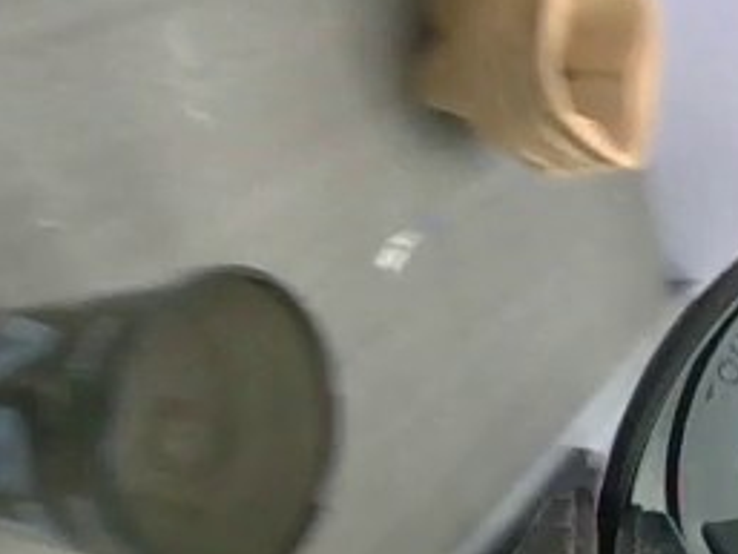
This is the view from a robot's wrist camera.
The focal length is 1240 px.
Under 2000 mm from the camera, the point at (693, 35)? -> Yes
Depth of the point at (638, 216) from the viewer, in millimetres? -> The depth is 794 mm.
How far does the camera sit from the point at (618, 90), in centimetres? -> Looks like 59.0 cm.
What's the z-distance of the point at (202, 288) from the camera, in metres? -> Somewhere near 0.337 m.
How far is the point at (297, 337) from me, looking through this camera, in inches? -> 14.6 in from the camera.
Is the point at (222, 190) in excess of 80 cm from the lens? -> No
